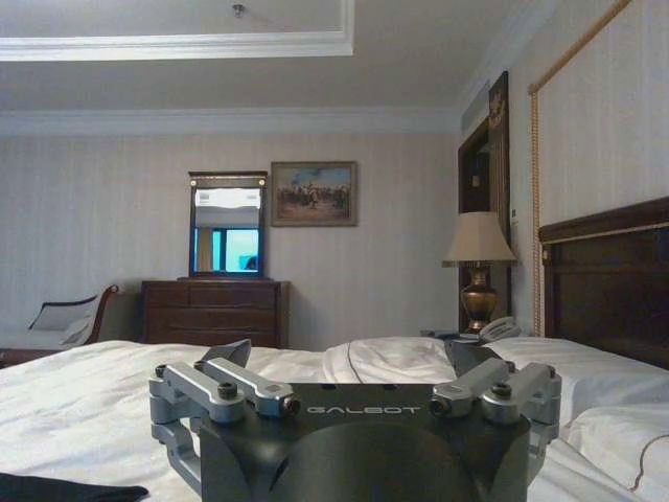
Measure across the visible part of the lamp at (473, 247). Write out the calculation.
Physical size ≈ 58.2 cm
Edges: (460, 213), (495, 305)
Size in pixels = √((495 - 460)² + (305 - 213)²) = 98 px
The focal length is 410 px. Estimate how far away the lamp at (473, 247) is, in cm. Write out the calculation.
Depth = focal length · physical size / size in pixels = 410 · 58.2 / 98 = 243.5 cm
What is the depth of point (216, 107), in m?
3.79
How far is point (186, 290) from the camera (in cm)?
332.5
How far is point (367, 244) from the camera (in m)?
3.76
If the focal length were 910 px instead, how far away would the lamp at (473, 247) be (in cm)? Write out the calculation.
Depth = focal length · physical size / size in pixels = 910 · 58.2 / 98 = 540.4 cm
